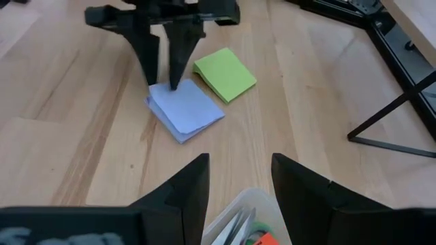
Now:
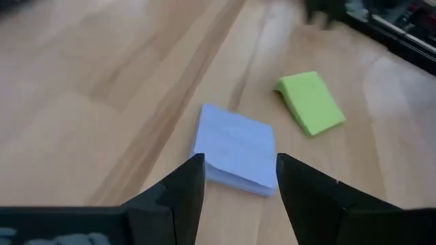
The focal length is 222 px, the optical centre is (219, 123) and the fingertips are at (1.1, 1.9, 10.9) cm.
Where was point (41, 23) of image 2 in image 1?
out of view
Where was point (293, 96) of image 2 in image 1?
[207, 76]
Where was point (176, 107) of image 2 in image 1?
[110, 110]
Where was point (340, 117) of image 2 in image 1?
[253, 81]
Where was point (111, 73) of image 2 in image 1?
[47, 94]
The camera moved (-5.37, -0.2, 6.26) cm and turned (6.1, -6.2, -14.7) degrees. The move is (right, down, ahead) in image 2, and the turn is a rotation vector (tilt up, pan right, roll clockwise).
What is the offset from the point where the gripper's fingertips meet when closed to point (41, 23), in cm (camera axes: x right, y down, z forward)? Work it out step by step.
Match in image 1: out of view, so can't triangulate
Estimated depth ≈ 21.0 cm
Right of the camera ≈ -17.1 cm
Down from the camera ≈ -9.6 cm
From the fingertips = (right, down, depth) - fingertips = (-17.1, -9.6, 21.0) - (1.1, 1.9, 10.9) = (-18.2, -11.5, 10.1) cm
Between the fingers? no
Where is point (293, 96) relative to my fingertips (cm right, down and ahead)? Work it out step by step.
Match in image 1: (207, 76)
Lens distortion: small
Corrected for the turn = (207, 76) rotated by (-6.1, 6.2, 14.7) degrees = (240, 101)
Parallax in x = 240 - 293 = -53 px
Pixels from centre = 240 - 219 = 21 px
Depth = (focal length · move right - pixels from centre · move ahead) / parallax = (222 · (-5.37) - 21 · 6.26) / (-53) = (-1192.14 - 131.46) / (-53) = -1323.6 / (-53) = 25.0 cm
Right of the camera = (x - centre x) · depth / focal length = (293 - 219) · 25.0 / 222 = 8.3 cm
Down from the camera = (y - centre y) · depth / focal length = (96 - 123) · 25.0 / 222 = -3.0 cm
From the fingertips = (right, down, depth) - fingertips = (8.3, -3.0, 25.0) - (1.1, 1.9, 10.9) = (7.2, -4.9, 14.1) cm
Between the fingers? no
